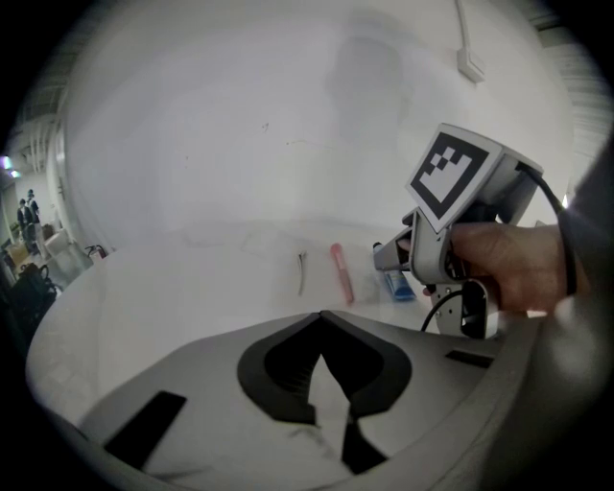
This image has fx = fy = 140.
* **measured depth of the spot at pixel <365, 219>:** 358 millimetres.
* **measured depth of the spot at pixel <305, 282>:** 173 millimetres.
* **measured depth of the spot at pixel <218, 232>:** 251 millimetres.
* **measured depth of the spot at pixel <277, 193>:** 330 millimetres.
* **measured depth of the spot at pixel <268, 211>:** 348 millimetres.
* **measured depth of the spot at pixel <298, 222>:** 333 millimetres.
